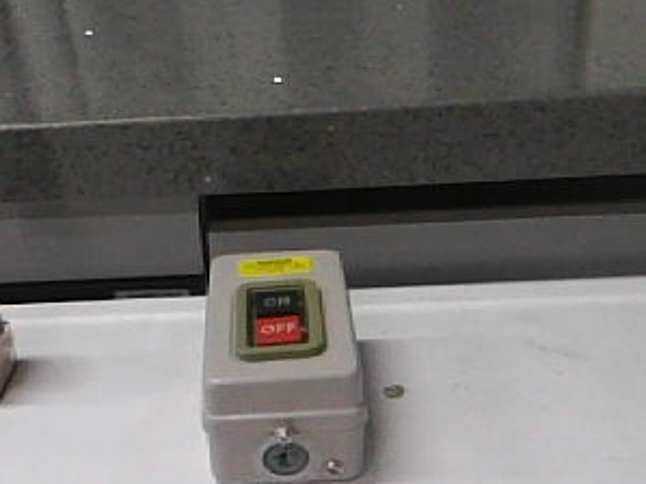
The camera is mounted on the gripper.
Question: distance from camera to the spot at pixel <273, 72>? Give it in cm.
Answer: 53.5 cm

Question: distance from camera to the spot at pixel <564, 223>? Give it in cm.
Answer: 51.7 cm

Question: distance from camera to the spot at pixel <68, 342>? Give it in cm.
Answer: 48.7 cm

